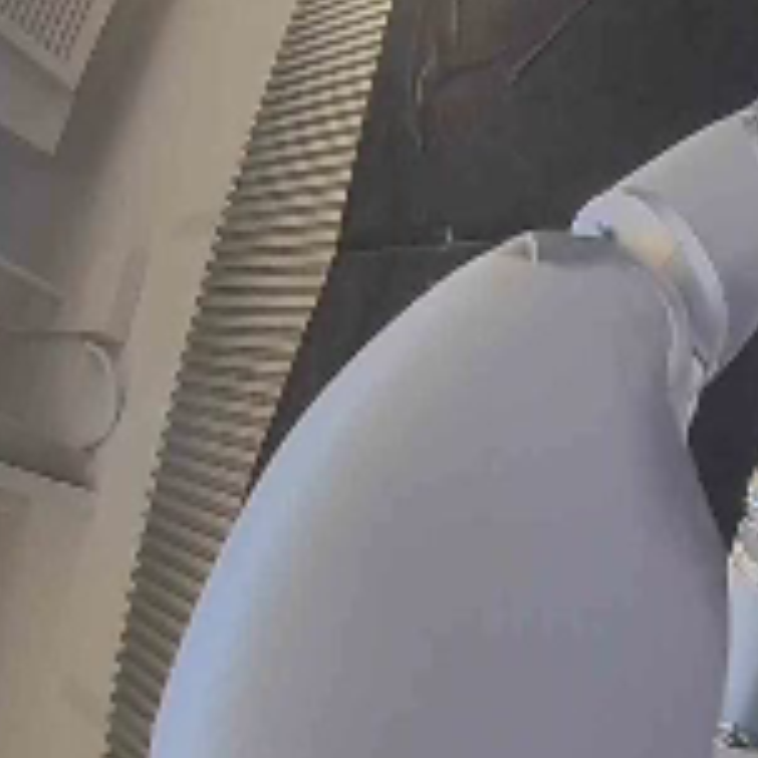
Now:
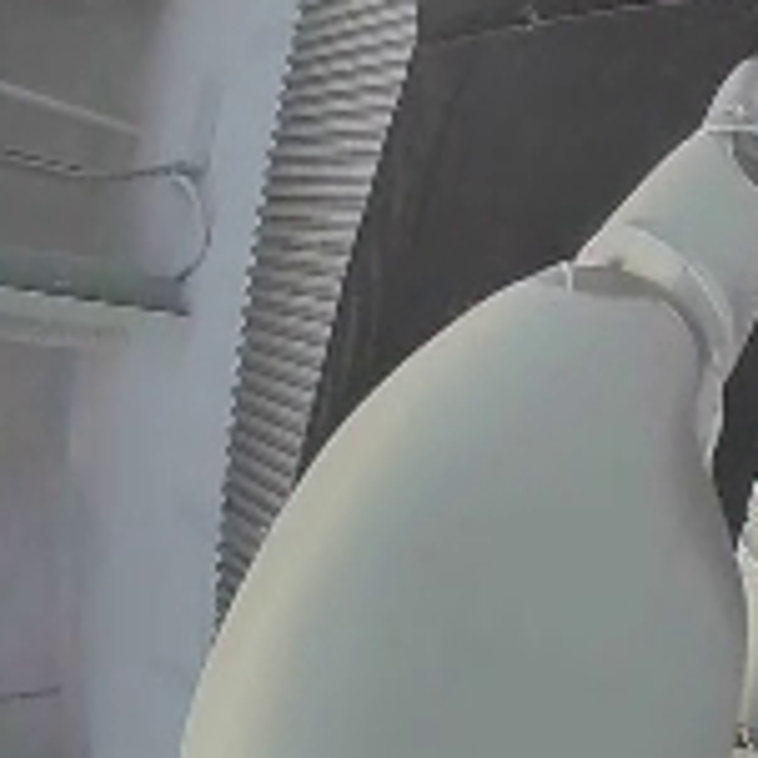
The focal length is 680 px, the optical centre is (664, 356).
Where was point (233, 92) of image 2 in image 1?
[157, 274]
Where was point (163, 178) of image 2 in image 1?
[79, 345]
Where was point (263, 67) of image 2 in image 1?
[188, 255]
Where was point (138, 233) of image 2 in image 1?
[50, 397]
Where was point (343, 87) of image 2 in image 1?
[264, 283]
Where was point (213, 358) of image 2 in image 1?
[114, 540]
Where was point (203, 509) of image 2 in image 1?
[96, 691]
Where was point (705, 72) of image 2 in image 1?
hidden
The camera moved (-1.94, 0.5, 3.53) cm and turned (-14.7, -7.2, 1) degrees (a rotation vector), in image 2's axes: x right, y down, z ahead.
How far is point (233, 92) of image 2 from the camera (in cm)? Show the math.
In image 1: (157, 274)
Lens distortion: too large to triangulate
Depth ≈ 128.7 cm
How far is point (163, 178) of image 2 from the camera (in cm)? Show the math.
In image 1: (79, 345)
Lens distortion: too large to triangulate
Depth ≈ 140.9 cm
